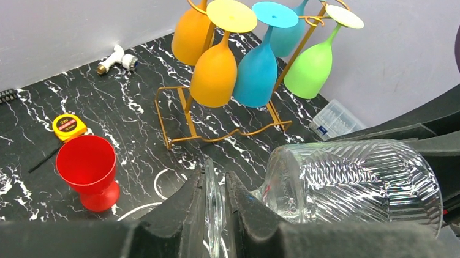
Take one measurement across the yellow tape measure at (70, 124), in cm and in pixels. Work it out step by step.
True size ~ 5.8 cm
Edge pixels: (54, 132), (80, 120)
Size in pixels = sqrt((80 - 54)**2 + (132 - 120)**2) = 29 px
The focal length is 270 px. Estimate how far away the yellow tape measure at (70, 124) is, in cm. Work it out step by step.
Depth = focal length * true size / size in pixels = 270 * 5.8 / 29 = 54.0 cm
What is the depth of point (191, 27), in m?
0.481
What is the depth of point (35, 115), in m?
0.575
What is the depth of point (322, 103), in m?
0.873
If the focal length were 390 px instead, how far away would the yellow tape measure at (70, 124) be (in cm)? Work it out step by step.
Depth = focal length * true size / size in pixels = 390 * 5.8 / 29 = 78.0 cm
